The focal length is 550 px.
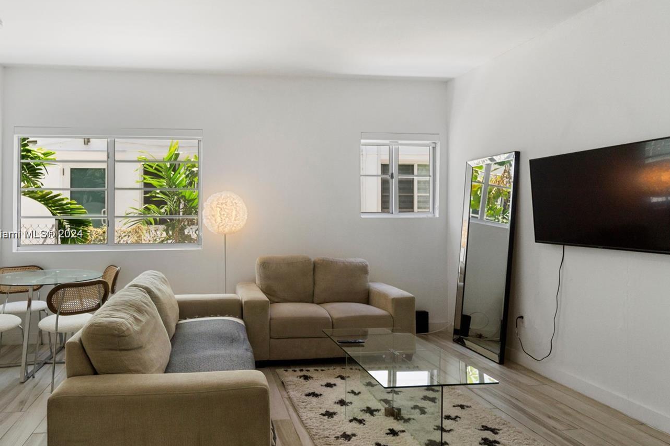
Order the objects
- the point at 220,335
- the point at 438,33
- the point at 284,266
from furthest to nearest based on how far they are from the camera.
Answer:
1. the point at 284,266
2. the point at 438,33
3. the point at 220,335

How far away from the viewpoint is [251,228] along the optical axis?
19.2ft

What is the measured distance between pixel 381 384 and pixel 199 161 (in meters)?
3.83

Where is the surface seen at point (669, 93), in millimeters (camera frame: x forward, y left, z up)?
(3312, -2012, 780)

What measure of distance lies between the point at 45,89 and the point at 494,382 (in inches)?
201

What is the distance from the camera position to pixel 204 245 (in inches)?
226

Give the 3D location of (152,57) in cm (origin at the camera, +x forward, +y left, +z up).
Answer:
(512, 170, 154)

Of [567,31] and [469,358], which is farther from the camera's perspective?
[469,358]

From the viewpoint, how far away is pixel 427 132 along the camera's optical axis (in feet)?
20.6

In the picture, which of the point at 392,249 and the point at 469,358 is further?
the point at 392,249

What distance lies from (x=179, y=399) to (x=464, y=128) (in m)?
4.56

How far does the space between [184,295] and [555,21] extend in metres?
3.91

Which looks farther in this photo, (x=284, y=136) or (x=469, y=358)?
(x=284, y=136)

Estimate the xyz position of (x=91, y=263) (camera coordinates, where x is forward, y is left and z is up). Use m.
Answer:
(5.53, 2.47, -0.41)

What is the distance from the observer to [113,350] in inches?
91.7

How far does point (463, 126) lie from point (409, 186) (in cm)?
95

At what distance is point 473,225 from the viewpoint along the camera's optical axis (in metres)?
5.53

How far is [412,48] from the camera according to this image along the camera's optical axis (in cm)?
496

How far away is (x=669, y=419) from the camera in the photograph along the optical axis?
325cm

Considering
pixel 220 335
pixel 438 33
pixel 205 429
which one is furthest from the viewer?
pixel 438 33

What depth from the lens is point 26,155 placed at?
223 inches

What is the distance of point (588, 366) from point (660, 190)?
4.67 feet

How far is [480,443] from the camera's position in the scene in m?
3.06
